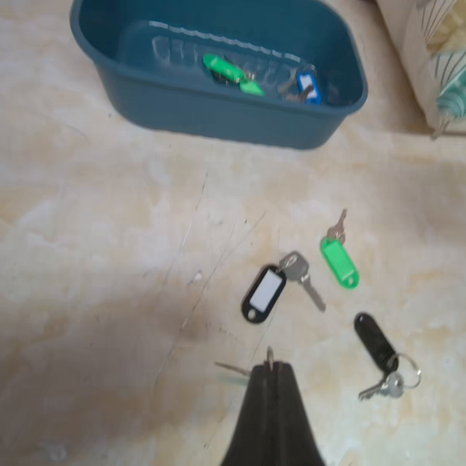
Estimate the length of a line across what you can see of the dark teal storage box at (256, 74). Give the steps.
Physical size ~ 23.1 cm
Opposite edges: (99, 74), (363, 74)
Size in the image = 363 - 99 = 264 px
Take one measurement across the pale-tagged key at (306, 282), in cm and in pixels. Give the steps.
Physical size ~ 5.3 cm
Opposite edges: (287, 255), (325, 308)
Size in the image = sqrt((325 - 287)**2 + (308 - 255)**2) = 65 px
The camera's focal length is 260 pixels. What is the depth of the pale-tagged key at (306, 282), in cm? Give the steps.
Depth = focal length * physical size / size in the image = 260 * 5.3 / 65 = 21.2 cm
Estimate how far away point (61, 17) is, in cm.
26.3
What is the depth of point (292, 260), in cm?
23.2
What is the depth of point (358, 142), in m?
0.32
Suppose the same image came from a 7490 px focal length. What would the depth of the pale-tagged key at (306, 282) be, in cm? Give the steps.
Depth = focal length * physical size / size in the image = 7490 * 5.3 / 65 = 610.7 cm
